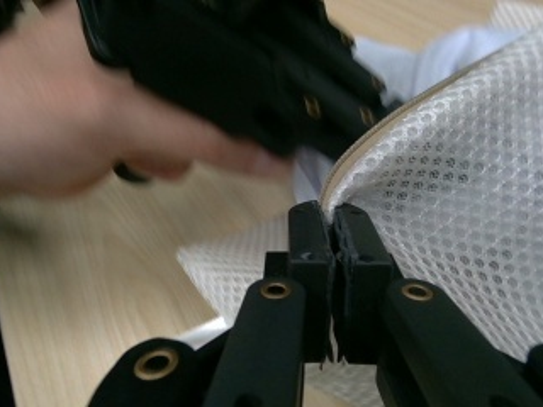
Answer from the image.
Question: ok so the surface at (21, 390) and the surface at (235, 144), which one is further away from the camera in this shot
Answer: The surface at (21, 390).

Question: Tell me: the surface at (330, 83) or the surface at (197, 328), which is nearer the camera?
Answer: The surface at (330, 83).

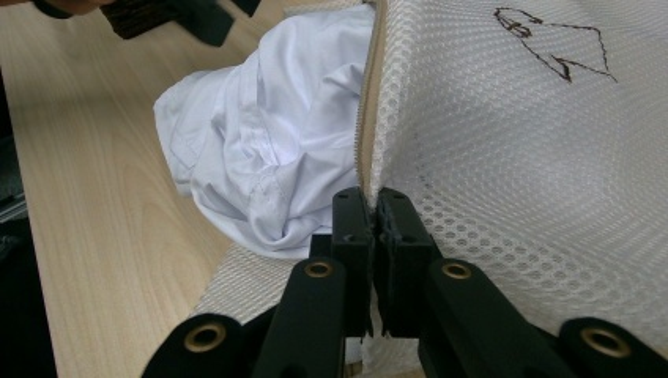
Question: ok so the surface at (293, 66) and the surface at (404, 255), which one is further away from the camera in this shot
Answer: The surface at (293, 66).

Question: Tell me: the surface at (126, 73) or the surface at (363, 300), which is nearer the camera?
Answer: The surface at (363, 300).

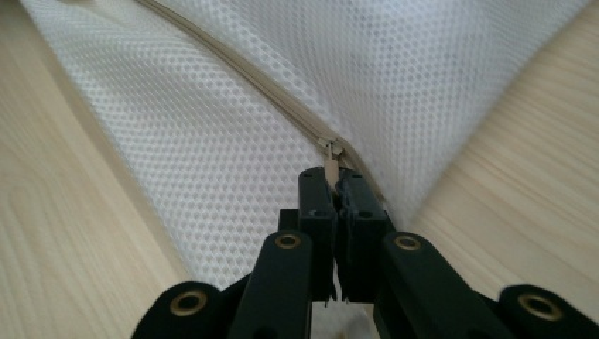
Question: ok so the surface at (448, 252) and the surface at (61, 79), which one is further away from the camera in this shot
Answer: The surface at (61, 79).

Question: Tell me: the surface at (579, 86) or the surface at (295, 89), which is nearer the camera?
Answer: The surface at (295, 89).

